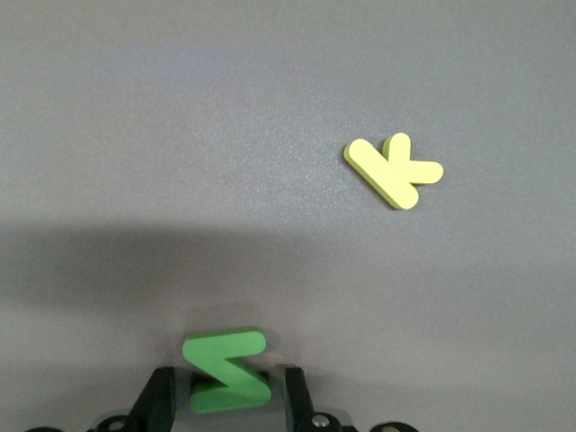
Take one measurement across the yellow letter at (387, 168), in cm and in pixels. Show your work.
Real size: about 2.0 cm
Opposite edges: (370, 186), (410, 146)
Size in the image = sqrt((410 - 370)^2 + (186 - 146)^2) = 57 px
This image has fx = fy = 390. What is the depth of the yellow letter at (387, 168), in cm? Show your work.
Distance from the camera = focal length * real size / size in the image = 390 * 2.0 / 57 = 13.7 cm
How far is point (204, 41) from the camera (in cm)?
14.4
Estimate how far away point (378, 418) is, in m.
0.160
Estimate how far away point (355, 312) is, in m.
0.156
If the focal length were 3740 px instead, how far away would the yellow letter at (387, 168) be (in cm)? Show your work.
Distance from the camera = focal length * real size / size in the image = 3740 * 2.0 / 57 = 131.2 cm
